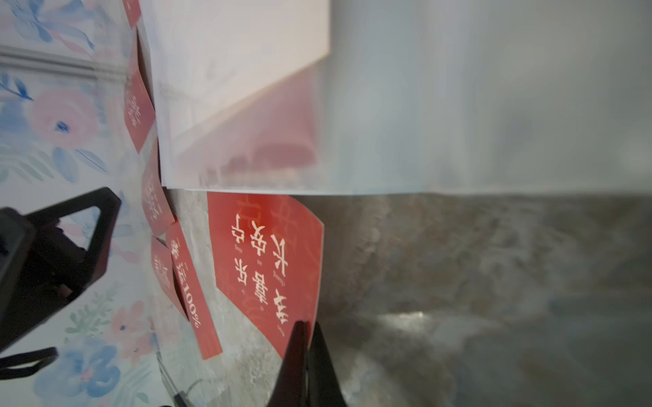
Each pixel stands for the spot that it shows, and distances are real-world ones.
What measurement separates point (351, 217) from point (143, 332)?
753 millimetres

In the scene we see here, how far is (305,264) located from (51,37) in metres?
0.785

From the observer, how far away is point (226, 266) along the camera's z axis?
6.46 inches

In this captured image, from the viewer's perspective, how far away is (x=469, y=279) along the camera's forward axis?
0.060 meters

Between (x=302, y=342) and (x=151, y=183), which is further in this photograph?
(x=151, y=183)

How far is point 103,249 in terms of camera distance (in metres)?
0.177

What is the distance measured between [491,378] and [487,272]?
27 millimetres

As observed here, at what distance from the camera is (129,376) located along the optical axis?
0.570m

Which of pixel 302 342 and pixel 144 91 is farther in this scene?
pixel 144 91

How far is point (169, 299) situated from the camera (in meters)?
0.349

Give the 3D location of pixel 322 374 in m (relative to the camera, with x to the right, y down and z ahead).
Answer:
(0.003, 0.046, 0.066)

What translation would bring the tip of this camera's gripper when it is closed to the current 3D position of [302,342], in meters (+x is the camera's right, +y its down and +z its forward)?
(-0.004, -0.006, -0.016)

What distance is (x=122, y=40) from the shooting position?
11.06 inches

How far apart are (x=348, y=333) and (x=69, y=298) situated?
221mm

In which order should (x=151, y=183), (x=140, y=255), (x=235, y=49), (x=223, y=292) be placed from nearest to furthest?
1. (x=235, y=49)
2. (x=223, y=292)
3. (x=151, y=183)
4. (x=140, y=255)

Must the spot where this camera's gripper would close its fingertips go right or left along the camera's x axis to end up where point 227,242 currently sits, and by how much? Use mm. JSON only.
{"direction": "left", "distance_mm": 58}

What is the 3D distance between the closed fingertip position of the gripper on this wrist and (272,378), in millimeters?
83

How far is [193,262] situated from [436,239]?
0.765ft

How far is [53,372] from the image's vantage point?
489 mm

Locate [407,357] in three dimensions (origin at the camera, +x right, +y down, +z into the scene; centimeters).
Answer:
(3.3, 4.9, 7.7)

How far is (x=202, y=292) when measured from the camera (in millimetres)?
226

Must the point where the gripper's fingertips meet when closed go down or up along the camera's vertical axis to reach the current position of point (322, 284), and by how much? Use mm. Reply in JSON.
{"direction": "up", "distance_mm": 17}

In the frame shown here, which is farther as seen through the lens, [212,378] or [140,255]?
[140,255]

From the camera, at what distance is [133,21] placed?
22.7cm

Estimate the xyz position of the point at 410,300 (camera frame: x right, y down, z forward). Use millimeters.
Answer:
(32, 29, 73)

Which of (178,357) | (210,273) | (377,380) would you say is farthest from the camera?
(178,357)

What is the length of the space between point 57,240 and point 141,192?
221mm
